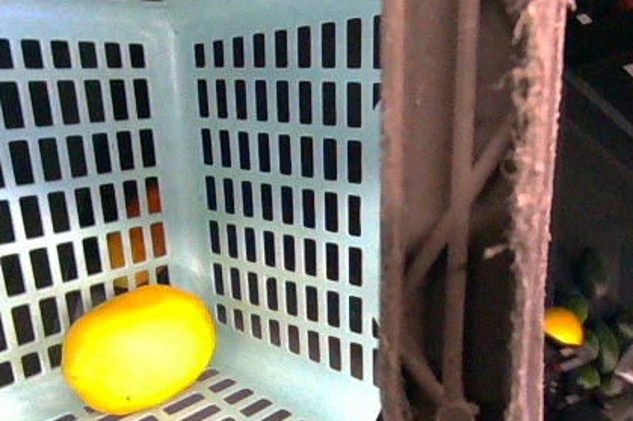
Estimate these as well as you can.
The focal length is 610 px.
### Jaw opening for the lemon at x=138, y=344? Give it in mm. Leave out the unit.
78

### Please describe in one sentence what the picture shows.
A yellow, lemon-like fruit lies inside a light blue plastic basket with slotted sides, while a brown ribbed structure with a frayed edge stands to the right, beyond which another yellow-orange fruit and some green objects are visible.

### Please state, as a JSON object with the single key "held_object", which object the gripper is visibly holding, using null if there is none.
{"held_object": null}

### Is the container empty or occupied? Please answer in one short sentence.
The container is occupied.

